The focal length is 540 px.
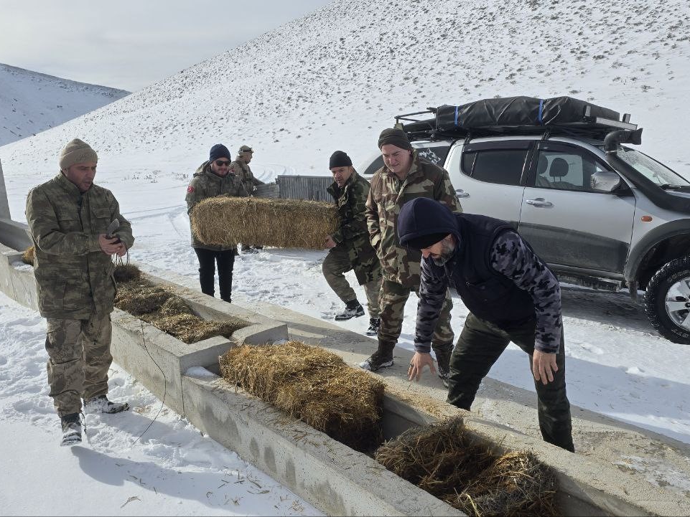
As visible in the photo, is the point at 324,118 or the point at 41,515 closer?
the point at 41,515

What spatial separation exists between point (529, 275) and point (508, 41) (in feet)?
121

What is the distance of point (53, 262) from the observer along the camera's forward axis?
3437 millimetres

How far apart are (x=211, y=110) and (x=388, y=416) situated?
43.5 m

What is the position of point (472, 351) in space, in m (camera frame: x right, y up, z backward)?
(0.74, -0.54, -3.16)

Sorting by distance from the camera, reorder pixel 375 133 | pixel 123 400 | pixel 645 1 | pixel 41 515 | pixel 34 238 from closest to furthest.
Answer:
pixel 41 515, pixel 34 238, pixel 123 400, pixel 375 133, pixel 645 1

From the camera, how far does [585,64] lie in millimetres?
28016

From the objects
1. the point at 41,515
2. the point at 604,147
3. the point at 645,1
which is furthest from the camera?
the point at 645,1

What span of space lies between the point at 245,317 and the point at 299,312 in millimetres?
1647

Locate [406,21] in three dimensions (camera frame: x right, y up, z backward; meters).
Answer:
(5.41, 21.09, -48.18)

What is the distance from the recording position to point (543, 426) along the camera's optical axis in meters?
3.02

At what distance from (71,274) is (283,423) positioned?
68.2 inches

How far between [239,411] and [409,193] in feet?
6.41

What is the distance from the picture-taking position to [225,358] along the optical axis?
369 cm

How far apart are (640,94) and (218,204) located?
2250 cm

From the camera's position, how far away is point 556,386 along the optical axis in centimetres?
286

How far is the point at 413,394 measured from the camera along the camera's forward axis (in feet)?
10.9

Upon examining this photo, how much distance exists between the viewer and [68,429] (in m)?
3.32

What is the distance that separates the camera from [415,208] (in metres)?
2.55

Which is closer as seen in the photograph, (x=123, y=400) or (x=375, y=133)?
(x=123, y=400)

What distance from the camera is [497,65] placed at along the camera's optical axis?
3215 cm

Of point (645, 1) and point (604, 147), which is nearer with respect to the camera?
point (604, 147)

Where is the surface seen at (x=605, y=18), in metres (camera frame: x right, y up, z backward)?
(15.35, 14.19, -32.34)
